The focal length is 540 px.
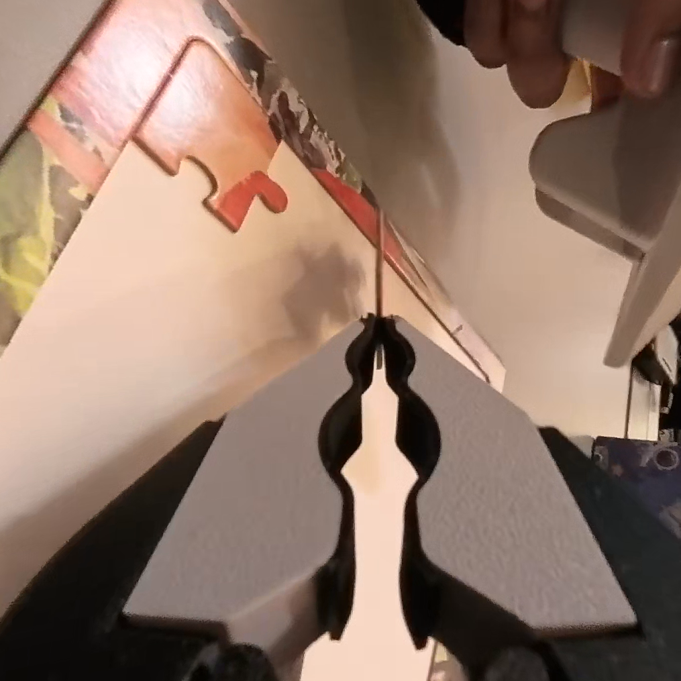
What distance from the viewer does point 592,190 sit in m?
0.164

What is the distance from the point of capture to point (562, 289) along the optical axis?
1.166 ft

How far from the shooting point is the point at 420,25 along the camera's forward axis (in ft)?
0.728

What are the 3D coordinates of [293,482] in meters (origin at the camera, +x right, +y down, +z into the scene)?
(-0.007, 0.022, 0.082)

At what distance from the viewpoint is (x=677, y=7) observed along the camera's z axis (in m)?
0.142

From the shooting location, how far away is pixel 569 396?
35.8cm

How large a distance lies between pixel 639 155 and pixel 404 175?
82 mm

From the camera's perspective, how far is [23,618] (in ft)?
0.215

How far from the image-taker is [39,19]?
111 millimetres

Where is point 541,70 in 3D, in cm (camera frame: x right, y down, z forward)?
(7.0, -9.2, 18.5)

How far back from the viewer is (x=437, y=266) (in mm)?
224

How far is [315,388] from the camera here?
0.339 feet

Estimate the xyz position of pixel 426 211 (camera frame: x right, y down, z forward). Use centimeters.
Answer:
(3.6, -5.2, 21.9)
